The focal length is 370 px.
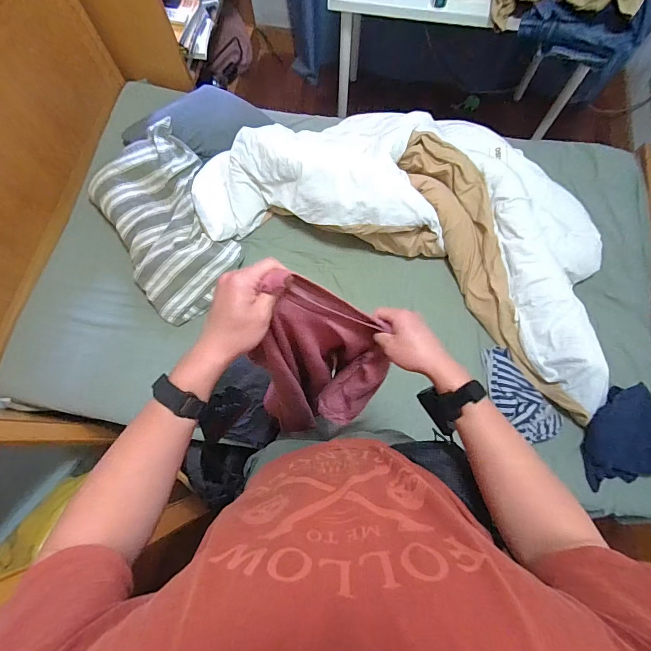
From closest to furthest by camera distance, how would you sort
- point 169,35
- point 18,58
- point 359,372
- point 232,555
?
1. point 232,555
2. point 359,372
3. point 18,58
4. point 169,35

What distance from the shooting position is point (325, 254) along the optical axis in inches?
52.53

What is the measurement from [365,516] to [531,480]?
0.742ft

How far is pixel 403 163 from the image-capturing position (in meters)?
1.212

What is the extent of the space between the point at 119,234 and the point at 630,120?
2703mm

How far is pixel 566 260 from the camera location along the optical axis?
1.195 m

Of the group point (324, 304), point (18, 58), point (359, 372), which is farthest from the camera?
point (18, 58)

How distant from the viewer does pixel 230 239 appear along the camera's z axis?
4.170ft

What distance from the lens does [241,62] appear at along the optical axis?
2.057m

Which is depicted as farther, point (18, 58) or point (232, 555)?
point (18, 58)

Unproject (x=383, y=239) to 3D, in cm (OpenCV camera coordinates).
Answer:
(19.3, -28.3, 122.1)

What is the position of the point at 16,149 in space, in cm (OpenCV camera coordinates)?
(-92.3, -52.8, 111.7)

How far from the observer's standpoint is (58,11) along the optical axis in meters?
1.193

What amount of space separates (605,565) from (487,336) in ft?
3.042

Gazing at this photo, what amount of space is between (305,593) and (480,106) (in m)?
2.716

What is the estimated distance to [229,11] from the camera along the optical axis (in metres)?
1.870

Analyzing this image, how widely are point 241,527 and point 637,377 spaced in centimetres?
132.9

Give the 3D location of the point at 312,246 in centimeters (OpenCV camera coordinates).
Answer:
(-4.7, -28.6, 135.3)

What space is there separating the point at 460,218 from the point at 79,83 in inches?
53.74

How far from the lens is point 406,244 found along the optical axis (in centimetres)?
123.2

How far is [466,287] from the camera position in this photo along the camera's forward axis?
1.239 meters

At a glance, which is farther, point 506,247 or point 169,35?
point 169,35
